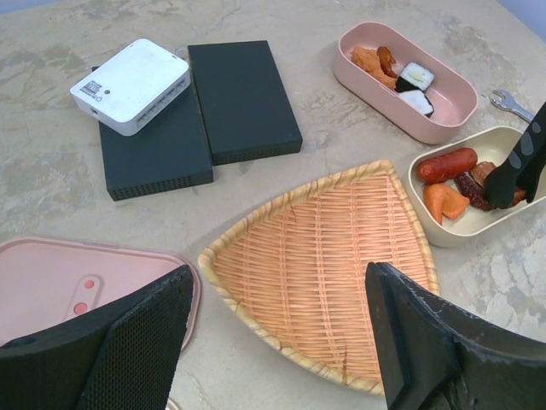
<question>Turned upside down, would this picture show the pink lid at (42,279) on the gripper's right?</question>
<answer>yes</answer>
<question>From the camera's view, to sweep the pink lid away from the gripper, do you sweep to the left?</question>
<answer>yes</answer>
